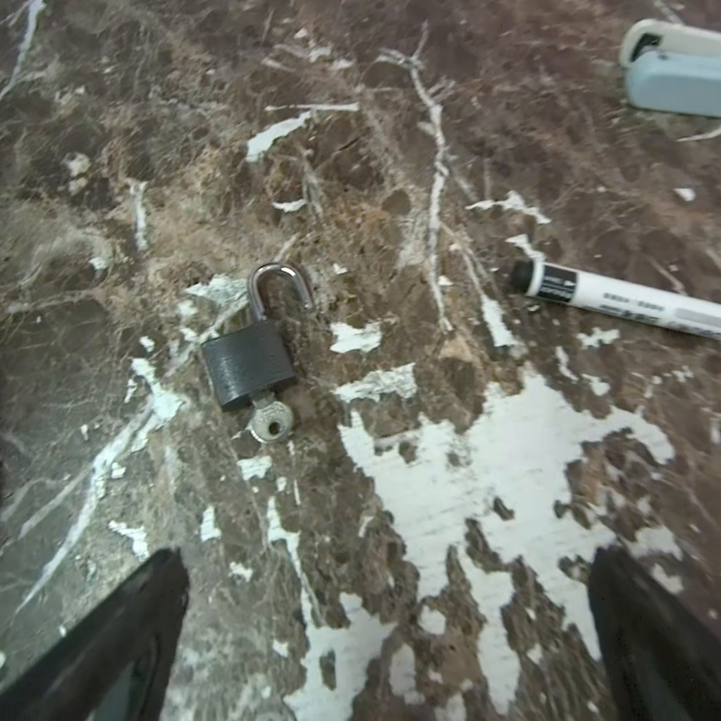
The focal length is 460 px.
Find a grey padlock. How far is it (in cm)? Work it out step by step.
Pixel: (250, 367)
Endpoints: (207, 341), (289, 355)
Size in pixels = sqrt((289 - 207)^2 + (355 - 341)^2) = 83 px
True size: about 3.4 cm
Depth = focal length * true size / size in pixels = 460 * 3.4 / 83 = 18.8 cm
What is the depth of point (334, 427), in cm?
19.3
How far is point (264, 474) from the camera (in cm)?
18.2
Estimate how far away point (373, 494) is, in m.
0.181
